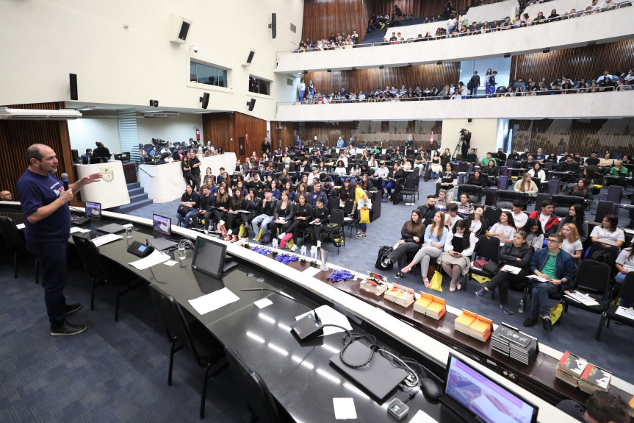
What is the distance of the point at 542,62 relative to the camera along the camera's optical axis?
16.7 meters

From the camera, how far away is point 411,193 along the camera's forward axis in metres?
10.2

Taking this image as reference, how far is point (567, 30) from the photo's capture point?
42.0ft

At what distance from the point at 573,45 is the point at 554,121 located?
376 centimetres

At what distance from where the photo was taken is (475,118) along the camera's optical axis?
50.1 ft

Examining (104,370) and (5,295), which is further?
(5,295)

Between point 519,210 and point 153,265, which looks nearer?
point 153,265

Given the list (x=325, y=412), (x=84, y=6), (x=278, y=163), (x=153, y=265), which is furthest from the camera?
(x=278, y=163)

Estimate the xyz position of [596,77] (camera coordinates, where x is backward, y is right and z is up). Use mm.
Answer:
(-15422, 13208, 6309)

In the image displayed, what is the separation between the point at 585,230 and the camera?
5438 mm

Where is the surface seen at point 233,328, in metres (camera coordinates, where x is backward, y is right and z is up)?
(-2.30, -0.58, -0.82)

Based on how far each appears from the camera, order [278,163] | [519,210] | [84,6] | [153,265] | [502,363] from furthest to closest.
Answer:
[278,163], [84,6], [519,210], [153,265], [502,363]

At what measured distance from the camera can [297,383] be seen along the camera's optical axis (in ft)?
5.98

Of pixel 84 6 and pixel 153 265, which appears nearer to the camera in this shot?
pixel 153 265

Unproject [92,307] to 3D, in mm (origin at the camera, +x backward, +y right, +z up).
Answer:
(-3814, -2615, -1123)

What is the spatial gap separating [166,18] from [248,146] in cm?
716

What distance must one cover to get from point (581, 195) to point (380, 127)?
13528 millimetres

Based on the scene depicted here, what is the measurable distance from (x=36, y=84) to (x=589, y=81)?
774 inches

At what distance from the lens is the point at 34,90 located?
8156mm

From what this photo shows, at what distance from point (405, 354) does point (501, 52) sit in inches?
641

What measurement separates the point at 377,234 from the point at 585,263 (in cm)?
400

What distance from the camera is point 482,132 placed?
15.2m

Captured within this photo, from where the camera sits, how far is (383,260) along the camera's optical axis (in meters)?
5.74
